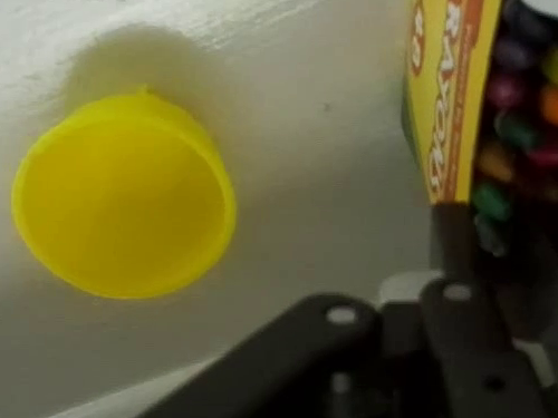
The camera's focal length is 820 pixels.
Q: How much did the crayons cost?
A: I can't tell the price of the crayons from a photo.
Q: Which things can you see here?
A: A yellow cup, a box of crayons and a dark gripper.
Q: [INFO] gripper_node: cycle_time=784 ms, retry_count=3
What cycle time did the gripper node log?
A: 784 ms
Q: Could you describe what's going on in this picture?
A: A robot's wrist or hand-held gripper camera looks down on a pale, slightly shiny surface. A round yellow cup sits on the left, and an open box of colourful crayons is at the upper right. Dark gripper parts reach in from the bottom of the view.
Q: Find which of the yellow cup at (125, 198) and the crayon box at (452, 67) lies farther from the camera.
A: yellow cup
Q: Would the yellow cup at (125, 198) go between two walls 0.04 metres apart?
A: nope
